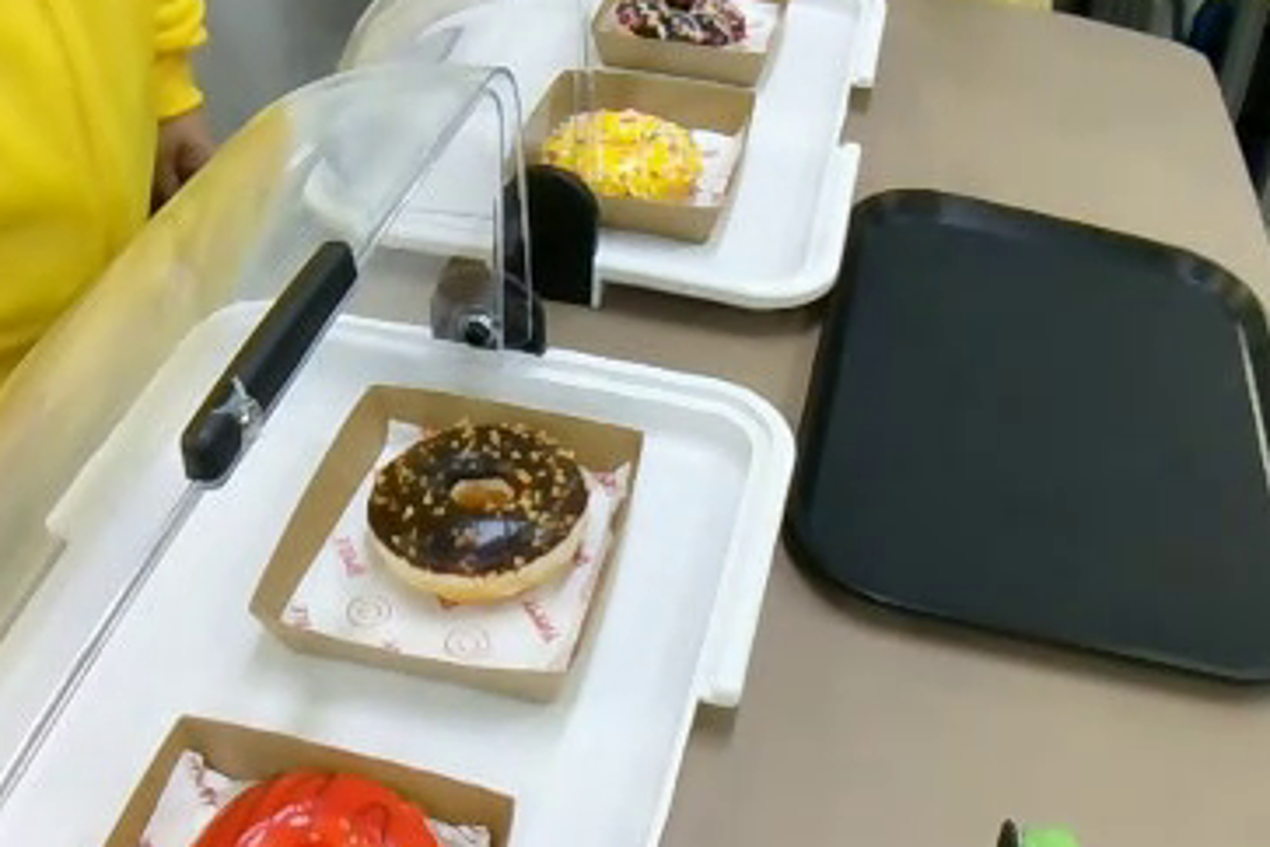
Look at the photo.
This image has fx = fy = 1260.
The real width of the chocolate-glazed donut located at (x=484, y=505) is roughly 4 in.
